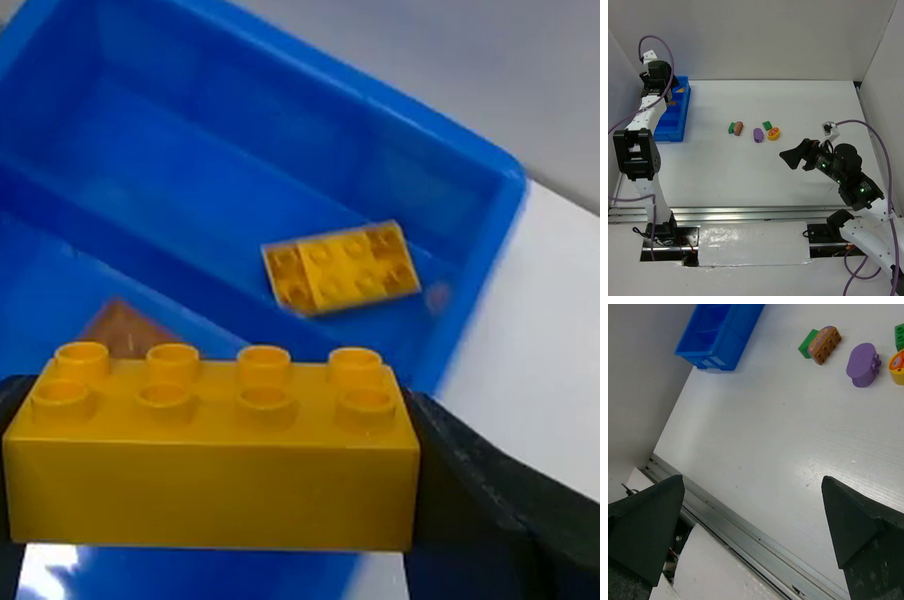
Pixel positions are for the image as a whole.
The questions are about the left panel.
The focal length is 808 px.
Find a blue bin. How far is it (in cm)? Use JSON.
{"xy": [105, 85], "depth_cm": 37.9}
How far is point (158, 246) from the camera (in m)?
0.307
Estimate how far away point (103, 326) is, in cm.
33.8
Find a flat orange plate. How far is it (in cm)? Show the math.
Position in the image: (341, 269)
Opposite edges: (270, 285), (410, 257)
Size in pixels = √((410 - 270)² + (285 - 257)²) = 143 px
Real size ≈ 6.4 cm
Depth = focal length × real size / size in pixels = 808 × 6.4 / 143 = 36.2 cm
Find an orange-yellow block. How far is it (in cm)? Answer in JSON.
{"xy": [213, 453], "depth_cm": 11.7}
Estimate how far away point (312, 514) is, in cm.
12.1
